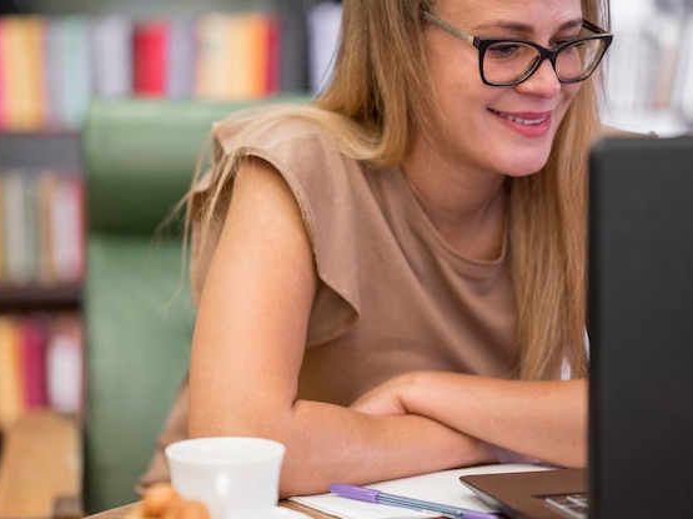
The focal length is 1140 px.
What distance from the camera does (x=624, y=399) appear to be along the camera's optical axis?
664 millimetres

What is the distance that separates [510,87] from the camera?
118cm

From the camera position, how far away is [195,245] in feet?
4.31

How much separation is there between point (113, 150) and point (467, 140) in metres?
0.64

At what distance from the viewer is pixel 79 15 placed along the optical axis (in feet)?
10.8

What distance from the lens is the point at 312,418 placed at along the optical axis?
1050 millimetres

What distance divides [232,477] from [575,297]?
0.73 metres

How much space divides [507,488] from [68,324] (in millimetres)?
2323

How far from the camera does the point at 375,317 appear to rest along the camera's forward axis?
51.2 inches

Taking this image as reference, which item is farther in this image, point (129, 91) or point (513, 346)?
point (129, 91)

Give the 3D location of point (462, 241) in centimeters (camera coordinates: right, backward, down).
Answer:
(14, -136, -2)

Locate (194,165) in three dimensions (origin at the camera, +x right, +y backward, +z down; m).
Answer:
(-0.22, -1.67, -0.14)

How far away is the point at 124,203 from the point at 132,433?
34cm

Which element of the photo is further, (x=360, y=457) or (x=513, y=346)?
(x=513, y=346)

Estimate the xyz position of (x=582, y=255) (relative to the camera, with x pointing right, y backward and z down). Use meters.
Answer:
(0.28, -1.35, -0.01)

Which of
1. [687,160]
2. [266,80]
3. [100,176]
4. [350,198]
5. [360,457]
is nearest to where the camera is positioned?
[687,160]

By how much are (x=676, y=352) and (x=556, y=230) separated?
2.29 ft

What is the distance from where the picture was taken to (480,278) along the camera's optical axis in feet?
4.40

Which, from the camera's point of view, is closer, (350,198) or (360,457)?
(360,457)

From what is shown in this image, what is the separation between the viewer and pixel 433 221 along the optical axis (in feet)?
4.39

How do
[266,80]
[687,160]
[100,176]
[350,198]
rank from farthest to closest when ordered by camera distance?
[266,80] > [100,176] > [350,198] > [687,160]

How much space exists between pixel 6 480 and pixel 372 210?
57cm

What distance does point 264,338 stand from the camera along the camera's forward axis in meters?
1.07
